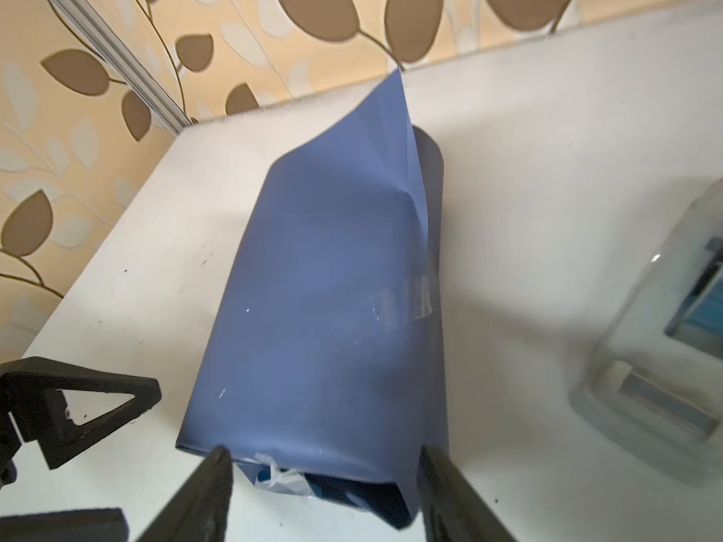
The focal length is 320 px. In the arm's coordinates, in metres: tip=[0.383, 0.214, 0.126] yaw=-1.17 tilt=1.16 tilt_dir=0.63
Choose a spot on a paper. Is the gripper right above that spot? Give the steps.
Paper: pixel (328, 323)
Going straight down, the gripper lands at: (371, 478)
Error right in the image ≈ -0.015 m
Error up in the image ≈ 0.065 m
Image right, in the arm's axes = (cos(yaw), sin(yaw)) = (cos(-1.17), sin(-1.17)) = (0.390, -0.921)
Image up, in the arm's axes = (-sin(yaw), cos(yaw)) = (0.921, 0.390)
Move = error right × image right + error up × image up = -0.015 × (0.390, -0.921) + 0.065 × (0.921, 0.390) = (0.054, 0.039) m
New position = tip + move = (0.383, 0.214) + (0.054, 0.039) = (0.437, 0.253) m
Length of the move = √(0.054² + 0.039²) = 0.067 m
Lined up (within 0.02 m)? 0.067 ≥ 0.02, so no
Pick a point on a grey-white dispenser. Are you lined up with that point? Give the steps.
Grey-white dispenser: pixel (692, 323)
Going straight down, the gripper lands at: (371, 478)
Error right in the image ≈ 0.130 m
Error up in the image ≈ 0.047 m
Image right, in the arm's axes = (cos(yaw), sin(yaw)) = (cos(-1.17), sin(-1.17)) = (0.390, -0.921)
Image up, in the arm's axes = (-sin(yaw), cos(yaw)) = (0.921, 0.390)
Move = error right × image right + error up × image up = 0.130 × (0.390, -0.921) + 0.047 × (0.921, 0.390) = (0.094, -0.101) m
New position = tip + move = (0.383, 0.214) + (0.094, -0.101) = (0.477, 0.113) m
Length of the move = √(0.094² + (-0.101)²) = 0.138 m
Lined up (within 0.02 m)? 0.138 ≥ 0.02, so no
